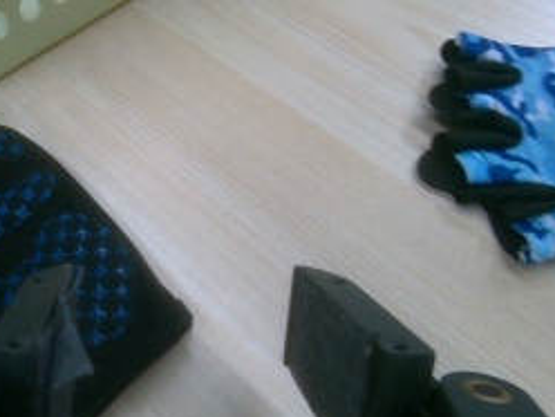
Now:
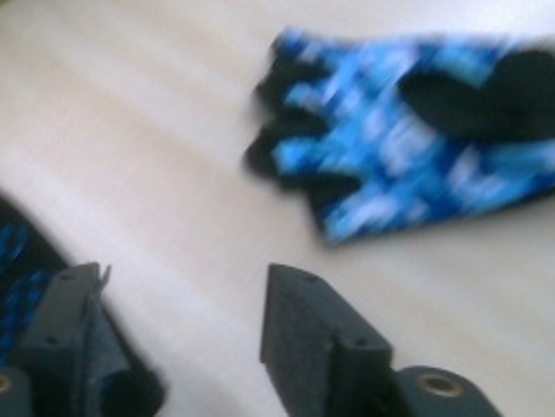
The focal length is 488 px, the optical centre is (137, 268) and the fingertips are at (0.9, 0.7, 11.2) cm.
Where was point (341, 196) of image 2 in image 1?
[536, 212]
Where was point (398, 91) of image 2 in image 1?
out of view
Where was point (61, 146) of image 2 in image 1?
[216, 144]
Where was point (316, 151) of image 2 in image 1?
[505, 163]
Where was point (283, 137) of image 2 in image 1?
[462, 146]
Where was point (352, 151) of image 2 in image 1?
[546, 165]
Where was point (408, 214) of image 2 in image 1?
out of view
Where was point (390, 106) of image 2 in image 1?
out of view
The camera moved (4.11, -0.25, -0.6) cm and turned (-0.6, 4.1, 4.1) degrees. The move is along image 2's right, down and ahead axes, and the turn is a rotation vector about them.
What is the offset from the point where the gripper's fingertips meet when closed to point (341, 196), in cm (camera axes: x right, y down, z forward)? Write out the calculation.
Same point in image 1: (536, 212)
Lens distortion: small
Without the rotation = (536, 212) rotated by (0.6, -4.1, -4.1) degrees = (477, 184)
Shift in x = 477 - 341 = 136 px
Pixels from centre = 477 - 137 = 340 px
Depth = (focal length × move right - pixels from centre × move ahead) / shift = (488 × 4.11 - 340 × (-0.6)) / 136 = (2005.68 - (-204)) / 136 = 2209.68 / 136 = 16.2 cm
Right of the camera = (x - centre x) × depth / focal length = (341 - 137) × 16.2 / 488 = 6.8 cm
Down from the camera = (y - centre y) × depth / focal length = (196 - 268) × 16.2 / 488 = -2.4 cm
From the fingertips = (right, down, depth) - fingertips = (6.8, -2.4, 16.2) - (0.9, 0.7, 11.2) = (5.9, -3.1, 5.0) cm
Between the fingers? no
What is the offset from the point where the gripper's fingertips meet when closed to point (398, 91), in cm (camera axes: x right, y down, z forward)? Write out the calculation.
Same point in image 1: out of view, so can't triangulate
Estimated depth ≈ 17.7 cm
Right of the camera ≈ 9.6 cm
Down from the camera ≈ -6.5 cm
From the fingertips = (right, down, depth) - fingertips = (9.6, -6.5, 17.7) - (0.9, 0.7, 11.2) = (8.7, -7.2, 6.5) cm
Between the fingers? no
